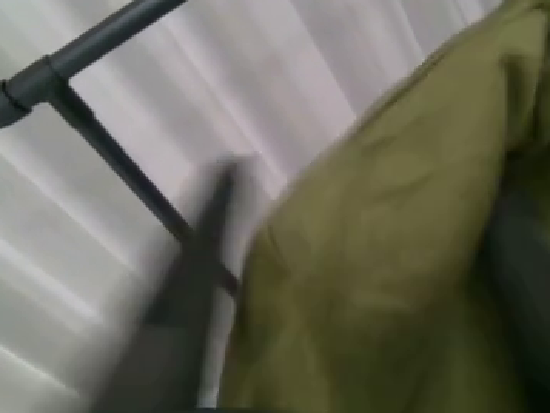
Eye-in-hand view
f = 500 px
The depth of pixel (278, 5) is 1.07 m.
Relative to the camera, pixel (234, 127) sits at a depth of 1.17 m.
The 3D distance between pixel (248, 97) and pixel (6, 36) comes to 0.49 m.
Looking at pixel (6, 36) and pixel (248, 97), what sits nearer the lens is pixel (6, 36).
